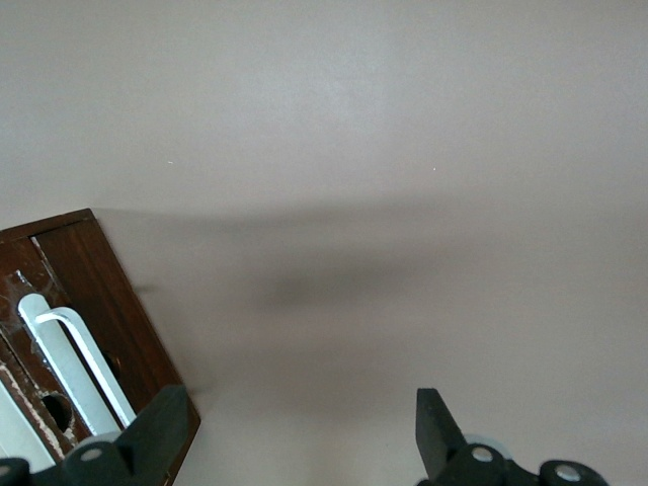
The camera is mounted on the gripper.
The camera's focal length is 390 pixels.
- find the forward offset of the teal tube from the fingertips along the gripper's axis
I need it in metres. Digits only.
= no teal tube in this image
